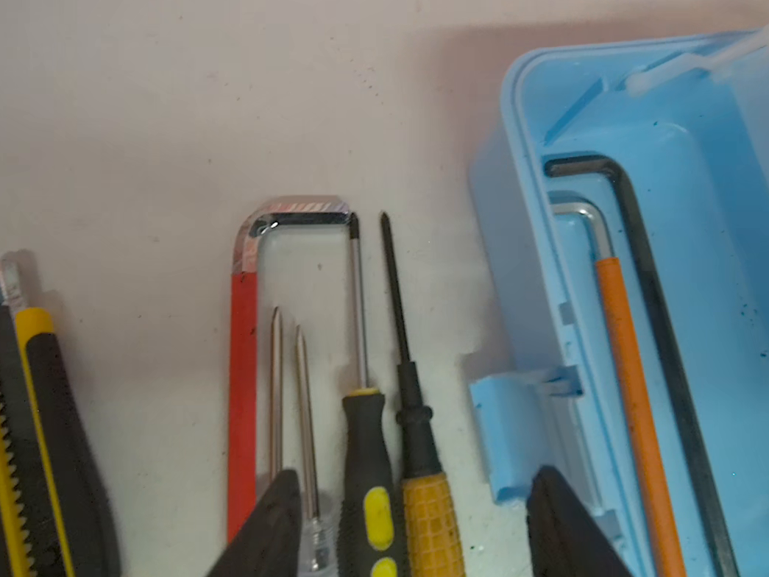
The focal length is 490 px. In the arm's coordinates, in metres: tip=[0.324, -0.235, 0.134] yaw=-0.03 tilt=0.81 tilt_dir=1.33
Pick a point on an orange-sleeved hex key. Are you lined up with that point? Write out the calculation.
Orange-sleeved hex key: pixel (637, 399)
Where the gripper would land, going straight down: (346, 452)
Offset right in the picture ≈ 0.135 m
Offset up in the picture ≈ 0.017 m
Picture right, in the arm's axes = (cos(yaw), sin(yaw)) = (cos(-0.03), sin(-0.03)) = (1.000, -0.030)
Picture up, in the arm's axes = (-sin(yaw), cos(yaw)) = (0.030, 1.000)
Move = offset right × picture right + offset up × picture up = 0.135 × (1.000, -0.030) + 0.017 × (0.030, 1.000) = (0.136, 0.013) m
Target = tip + move = (0.324, -0.235) + (0.136, 0.013) = (0.460, -0.222) m
Length of the move = √(0.136² + 0.013²) = 0.137 m
Lined up (within 0.02 m)? 0.137 ≥ 0.02, so no
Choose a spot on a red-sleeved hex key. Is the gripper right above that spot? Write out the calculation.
Red-sleeved hex key: pixel (241, 383)
Where the gripper would land, going straight down: (346, 452)
Offset right in the picture ≈ -0.043 m
Offset up in the picture ≈ 0.025 m
Picture right, in the arm's axes = (cos(yaw), sin(yaw)) = (cos(-0.03), sin(-0.03)) = (1.000, -0.030)
Picture up, in the arm's axes = (-sin(yaw), cos(yaw)) = (0.030, 1.000)
Move = offset right × picture right + offset up × picture up = -0.043 × (1.000, -0.030) + 0.025 × (0.030, 1.000) = (-0.042, 0.026) m
Target = tip + move = (0.324, -0.235) + (-0.042, 0.026) = (0.282, -0.209) m
Length of the move = √((-0.042)² + 0.026²) = 0.049 m
Lined up (within 0.02 m)? 0.049 ≥ 0.02, so no
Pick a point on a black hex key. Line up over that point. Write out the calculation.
Black hex key: pixel (672, 353)
Where the gripper would land, going straight down: (346, 452)
Offset right in the picture ≈ 0.158 m
Offset up in the picture ≈ 0.037 m
Picture right, in the arm's axes = (cos(yaw), sin(yaw)) = (cos(-0.03), sin(-0.03)) = (1.000, -0.030)
Picture up, in the arm's axes = (-sin(yaw), cos(yaw)) = (0.030, 1.000)
Move = offset right × picture right + offset up × picture up = 0.158 × (1.000, -0.030) + 0.037 × (0.030, 1.000) = (0.159, 0.032) m
Target = tip + move = (0.324, -0.235) + (0.159, 0.032) = (0.483, -0.203) m
Length of the move = √(0.159² + 0.032²) = 0.162 m
Lined up already (within 0.02 m)? 0.162 ≥ 0.02, so no
